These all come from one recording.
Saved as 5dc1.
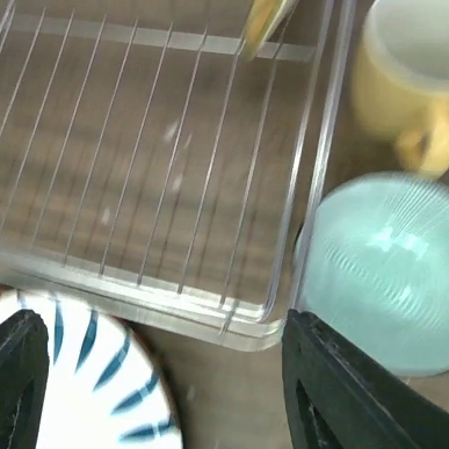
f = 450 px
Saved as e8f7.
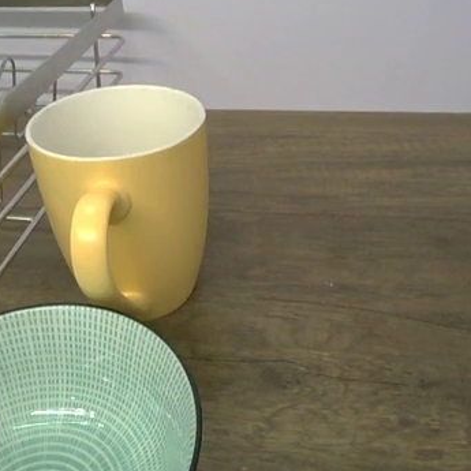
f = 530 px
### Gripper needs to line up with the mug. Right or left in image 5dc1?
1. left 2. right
2

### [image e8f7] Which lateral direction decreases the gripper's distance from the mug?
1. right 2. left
2

